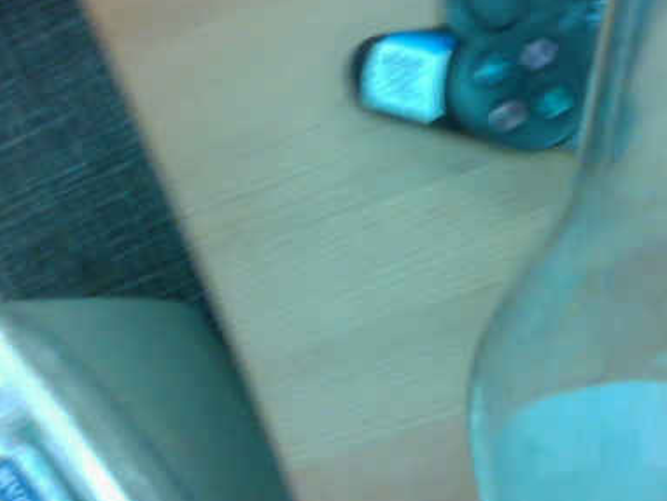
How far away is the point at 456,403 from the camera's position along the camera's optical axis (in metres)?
0.363

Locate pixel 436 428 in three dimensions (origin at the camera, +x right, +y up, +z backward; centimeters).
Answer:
(3.5, -6.1, -36.4)

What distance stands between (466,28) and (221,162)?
0.333 ft

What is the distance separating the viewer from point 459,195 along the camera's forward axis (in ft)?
1.187

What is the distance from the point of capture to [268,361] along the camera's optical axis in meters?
0.373

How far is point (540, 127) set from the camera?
330mm

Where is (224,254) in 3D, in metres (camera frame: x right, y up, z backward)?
(-0.038, -0.001, -0.375)

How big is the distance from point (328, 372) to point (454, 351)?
4.4cm

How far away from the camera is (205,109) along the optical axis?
0.376 metres

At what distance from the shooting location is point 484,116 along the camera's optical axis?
0.328 metres

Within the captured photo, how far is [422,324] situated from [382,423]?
1.43 inches

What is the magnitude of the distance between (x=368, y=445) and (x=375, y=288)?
0.177ft

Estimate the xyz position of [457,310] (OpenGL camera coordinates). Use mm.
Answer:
(43, -21, -362)

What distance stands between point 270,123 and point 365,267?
6.0 cm

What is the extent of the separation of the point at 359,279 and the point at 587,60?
0.352ft

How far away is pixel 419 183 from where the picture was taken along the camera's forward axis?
0.364 metres

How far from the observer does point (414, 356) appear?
0.365 m

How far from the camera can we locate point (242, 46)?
37.4 centimetres
